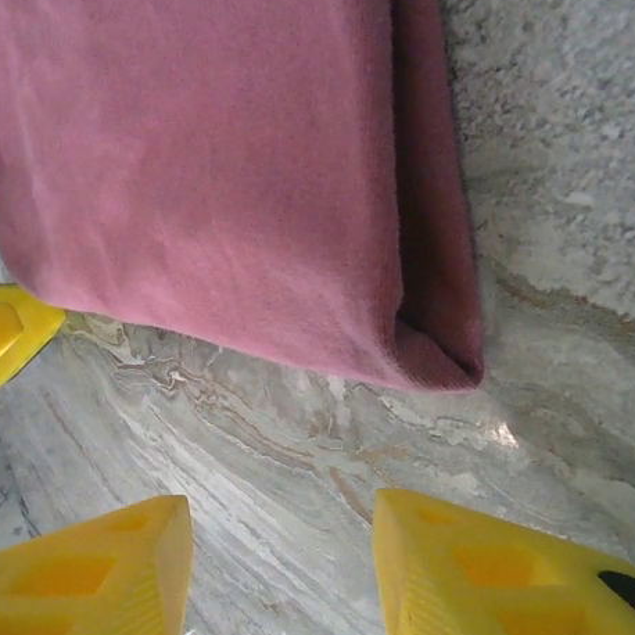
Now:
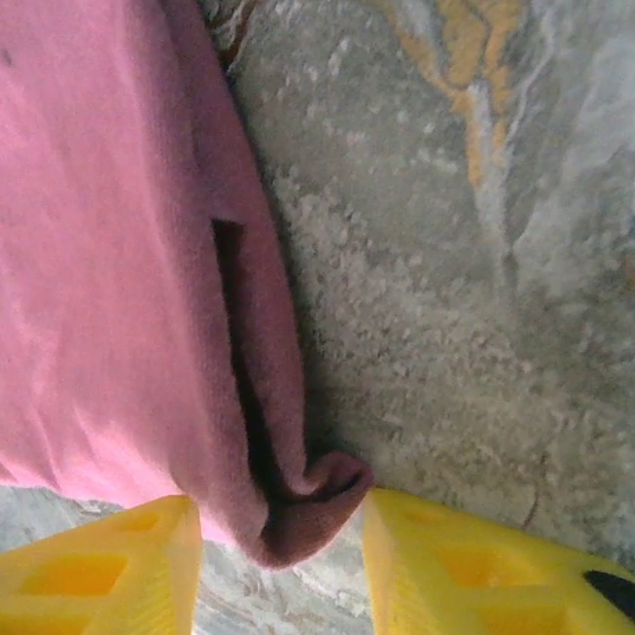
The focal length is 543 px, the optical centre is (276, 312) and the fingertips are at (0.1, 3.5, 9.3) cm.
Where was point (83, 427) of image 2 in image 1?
[163, 238]
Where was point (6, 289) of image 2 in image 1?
[81, 96]
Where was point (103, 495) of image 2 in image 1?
[161, 319]
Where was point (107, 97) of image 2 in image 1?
out of view
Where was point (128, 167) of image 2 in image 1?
out of view
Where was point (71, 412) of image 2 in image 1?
[149, 223]
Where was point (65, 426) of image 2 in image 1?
[138, 240]
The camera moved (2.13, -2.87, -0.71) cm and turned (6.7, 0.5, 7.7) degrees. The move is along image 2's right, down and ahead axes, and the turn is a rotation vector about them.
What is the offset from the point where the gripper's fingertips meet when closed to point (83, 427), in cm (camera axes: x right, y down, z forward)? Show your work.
In image 1: (163, 238)
Lens distortion: small
With the camera's turn undone = (163, 238) rotated by (-6.7, -0.5, -7.7) degrees = (154, 318)
Shift in y = 318 − 427 = -109 px
Pixels from centre = 318 − 312 = 6 px
Depth = (focal length × move down − pixels from centre × move ahead) / shift = (543 × (-2.87) − 6 × (-0.71)) / (-109) = (-1558.41 − (-4.26)) / (-109) = -1554.15 / (-109) = 14.3 cm
Right of the camera = (x − centre x) × depth / focal length = (83 − 276) × 14.3 / 543 = -5.1 cm
Down from the camera = (y − centre y) × depth / focal length = (427 − 312) × 14.3 / 543 = 3.0 cm
From the fingertips = (right, down, depth) − fingertips = (-5.1, 3.0, 14.3) − (0.1, 3.5, 9.3) = (-5.2, -0.5, 5.0) cm
Between the fingers? no
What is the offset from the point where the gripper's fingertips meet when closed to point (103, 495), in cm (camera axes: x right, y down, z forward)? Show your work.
In image 1: (161, 319)
Lens distortion: small
With the camera's turn undone = (161, 319) rotated by (-6.7, -0.5, -7.7) degrees = (161, 399)
Shift in y = 399 − 495 = -96 px
Pixels from centre = 399 − 312 = 87 px
Depth = (focal length × move down − pixels from centre × move ahead) / shift = (543 × (-2.87) − 87 × (-0.71)) / (-96) = (-1558.41 − (-61.77)) / (-96) = -1496.64 / (-96) = 15.6 cm
Right of the camera = (x − centre x) × depth / focal length = (103 − 276) × 15.6 / 543 = -5.0 cm
Down from the camera = (y − centre y) × depth / focal length = (495 − 312) × 15.6 / 543 = 5.3 cm
From the fingertips = (right, down, depth) − fingertips = (-5.0, 5.3, 15.6) − (0.1, 3.5, 9.3) = (-5.1, 1.8, 6.3) cm
Between the fingers? no
